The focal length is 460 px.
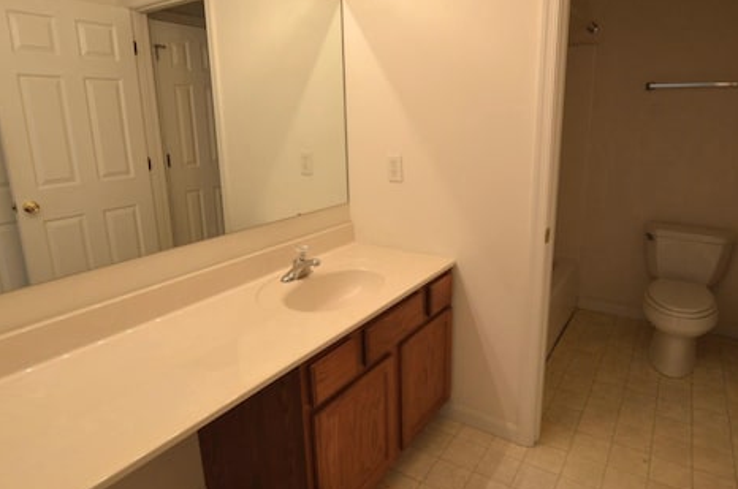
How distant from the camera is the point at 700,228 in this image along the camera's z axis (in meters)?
2.58

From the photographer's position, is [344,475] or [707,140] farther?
[707,140]

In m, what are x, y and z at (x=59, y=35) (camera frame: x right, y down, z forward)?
(-0.77, -0.52, 1.18)

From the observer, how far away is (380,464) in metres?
1.61

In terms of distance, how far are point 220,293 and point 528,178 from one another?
1145 mm

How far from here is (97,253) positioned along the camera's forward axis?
1306 millimetres

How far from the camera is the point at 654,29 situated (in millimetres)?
2543

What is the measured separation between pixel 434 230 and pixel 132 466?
131cm

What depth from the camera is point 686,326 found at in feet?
7.13

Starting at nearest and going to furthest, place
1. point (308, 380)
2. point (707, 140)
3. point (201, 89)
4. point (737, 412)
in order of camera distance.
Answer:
1. point (308, 380)
2. point (201, 89)
3. point (737, 412)
4. point (707, 140)

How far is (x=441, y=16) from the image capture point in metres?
1.65

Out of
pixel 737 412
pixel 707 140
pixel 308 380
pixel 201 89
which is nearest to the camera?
pixel 308 380

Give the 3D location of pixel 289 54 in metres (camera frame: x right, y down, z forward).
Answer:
(-0.31, -0.75, 1.81)

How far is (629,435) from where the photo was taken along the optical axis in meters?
1.93

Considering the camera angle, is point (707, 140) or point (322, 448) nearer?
point (322, 448)

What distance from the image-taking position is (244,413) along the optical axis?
54.8 inches

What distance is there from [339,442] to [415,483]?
543 mm

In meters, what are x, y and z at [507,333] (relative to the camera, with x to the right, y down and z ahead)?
(0.56, 0.36, 1.83)

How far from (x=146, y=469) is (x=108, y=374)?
539mm

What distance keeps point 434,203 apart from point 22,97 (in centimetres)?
131

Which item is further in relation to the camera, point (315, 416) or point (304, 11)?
point (304, 11)

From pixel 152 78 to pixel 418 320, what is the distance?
1.17m

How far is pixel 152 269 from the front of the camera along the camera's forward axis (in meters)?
1.42
